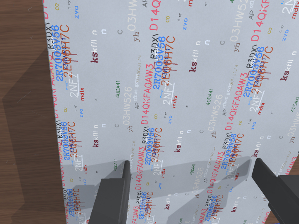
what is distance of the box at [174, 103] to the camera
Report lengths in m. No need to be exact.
Around 0.12 meters.
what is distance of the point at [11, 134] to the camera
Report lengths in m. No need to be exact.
Around 0.23 meters.
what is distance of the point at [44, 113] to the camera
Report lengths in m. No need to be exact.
Around 0.22 meters.
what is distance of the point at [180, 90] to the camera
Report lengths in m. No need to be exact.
Around 0.12 meters.
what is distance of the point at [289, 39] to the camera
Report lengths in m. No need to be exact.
Around 0.11 meters.
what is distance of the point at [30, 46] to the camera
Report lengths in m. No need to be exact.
Around 0.19 meters.
